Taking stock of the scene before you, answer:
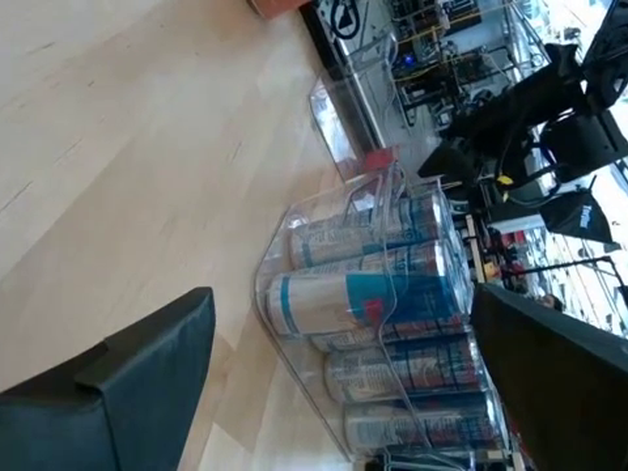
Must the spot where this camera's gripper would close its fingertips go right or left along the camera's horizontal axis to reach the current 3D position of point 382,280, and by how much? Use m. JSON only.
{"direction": "right", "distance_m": 0.038}

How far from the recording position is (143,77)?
26.0 cm

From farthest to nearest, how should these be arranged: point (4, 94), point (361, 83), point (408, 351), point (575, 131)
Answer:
point (361, 83) → point (575, 131) → point (408, 351) → point (4, 94)

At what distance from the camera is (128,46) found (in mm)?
253

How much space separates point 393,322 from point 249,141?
0.19m

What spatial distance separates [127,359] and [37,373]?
0.424ft

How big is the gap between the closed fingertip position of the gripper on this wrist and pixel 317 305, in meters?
0.20

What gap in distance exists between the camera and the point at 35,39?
7.65 inches

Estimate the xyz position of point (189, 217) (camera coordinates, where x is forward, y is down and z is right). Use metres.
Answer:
(0.269, -0.011, -0.080)

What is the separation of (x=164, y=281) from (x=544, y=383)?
202mm

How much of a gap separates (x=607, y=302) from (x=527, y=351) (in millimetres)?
4166

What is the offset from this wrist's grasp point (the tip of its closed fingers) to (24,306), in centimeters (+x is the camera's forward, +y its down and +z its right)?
(5.4, 1.0, -12.2)

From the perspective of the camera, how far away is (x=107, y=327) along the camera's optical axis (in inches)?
7.73

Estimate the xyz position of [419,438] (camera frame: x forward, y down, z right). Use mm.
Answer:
(371, 177, 91)

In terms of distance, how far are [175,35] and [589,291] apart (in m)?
4.04

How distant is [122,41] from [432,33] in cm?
400.6

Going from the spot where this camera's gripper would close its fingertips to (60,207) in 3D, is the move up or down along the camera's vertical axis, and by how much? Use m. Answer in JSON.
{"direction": "up", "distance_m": 0.031}

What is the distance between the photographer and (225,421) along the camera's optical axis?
256 mm

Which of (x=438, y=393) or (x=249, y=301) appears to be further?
(x=438, y=393)

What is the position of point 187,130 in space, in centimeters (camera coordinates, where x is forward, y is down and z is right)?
(28.8, -7.2, -8.7)

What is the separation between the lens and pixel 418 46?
12.356ft

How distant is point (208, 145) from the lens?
30.8 cm

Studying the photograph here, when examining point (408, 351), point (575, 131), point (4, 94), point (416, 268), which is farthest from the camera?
point (575, 131)

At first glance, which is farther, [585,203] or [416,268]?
[585,203]

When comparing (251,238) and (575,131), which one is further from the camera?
(575,131)

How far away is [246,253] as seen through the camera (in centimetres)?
32.1

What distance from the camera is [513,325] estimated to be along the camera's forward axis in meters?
0.09
